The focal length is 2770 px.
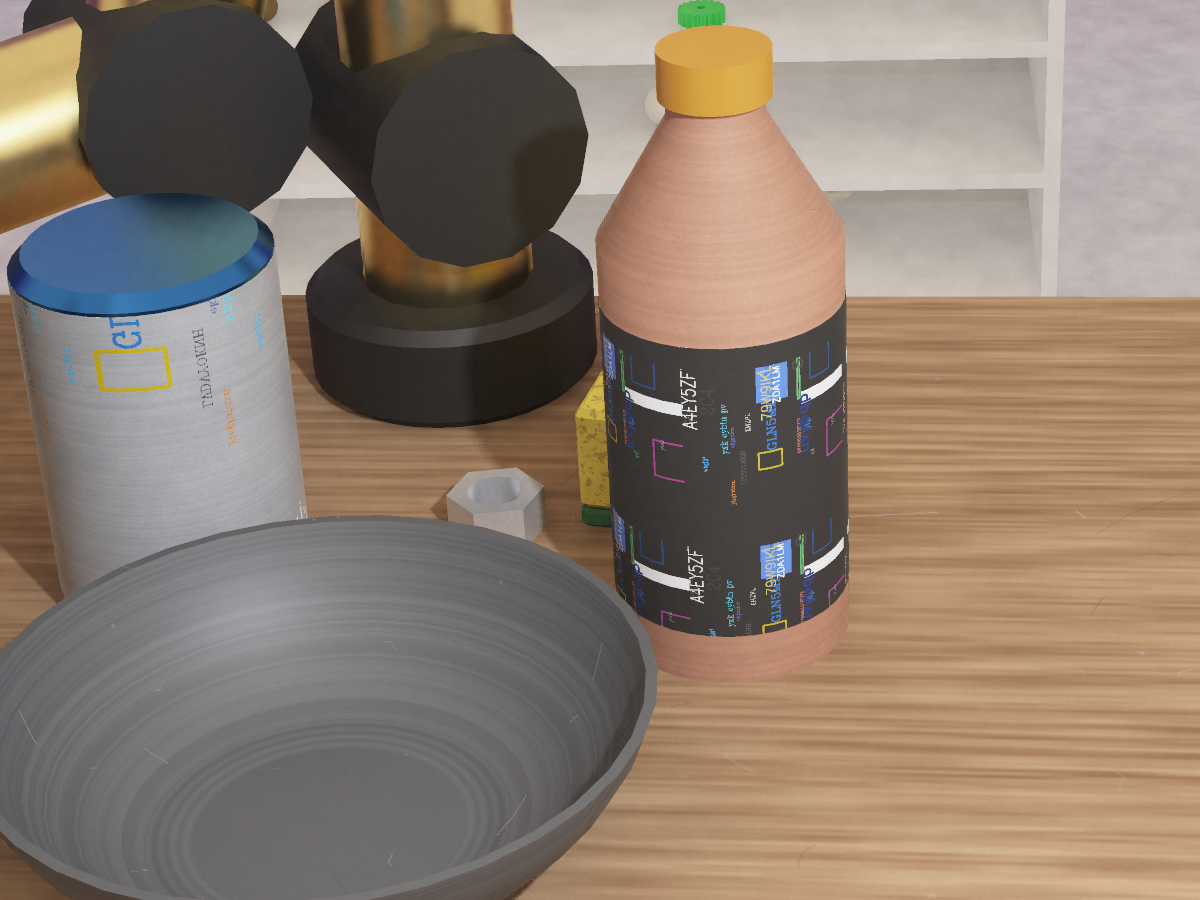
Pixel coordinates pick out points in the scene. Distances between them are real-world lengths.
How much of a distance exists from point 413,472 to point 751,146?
0.692ft

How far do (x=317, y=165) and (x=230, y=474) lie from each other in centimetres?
202.8

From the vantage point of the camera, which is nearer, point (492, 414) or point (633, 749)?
point (633, 749)

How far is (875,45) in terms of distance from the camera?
261.1 cm

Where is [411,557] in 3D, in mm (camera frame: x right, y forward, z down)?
(-51, 755, 29)

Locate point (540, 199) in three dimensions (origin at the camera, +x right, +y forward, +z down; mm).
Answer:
(-19, 874, -79)

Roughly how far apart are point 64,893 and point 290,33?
2.147 m

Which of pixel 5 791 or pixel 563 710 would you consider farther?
pixel 563 710

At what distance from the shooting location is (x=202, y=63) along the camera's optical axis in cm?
84.1

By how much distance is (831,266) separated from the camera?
2.347 feet

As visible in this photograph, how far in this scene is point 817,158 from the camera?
2.720 meters

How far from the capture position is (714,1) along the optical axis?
2.736 metres

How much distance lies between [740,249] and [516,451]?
0.641 feet

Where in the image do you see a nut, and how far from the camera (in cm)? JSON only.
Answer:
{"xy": [499, 502], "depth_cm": 84.3}

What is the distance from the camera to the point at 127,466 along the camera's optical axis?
761 mm

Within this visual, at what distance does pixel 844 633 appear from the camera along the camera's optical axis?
77.7 cm

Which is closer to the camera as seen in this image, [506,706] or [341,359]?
[506,706]

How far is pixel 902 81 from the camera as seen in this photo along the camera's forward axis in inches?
113.50

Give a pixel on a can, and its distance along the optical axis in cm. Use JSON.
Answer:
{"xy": [155, 377], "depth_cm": 74.8}
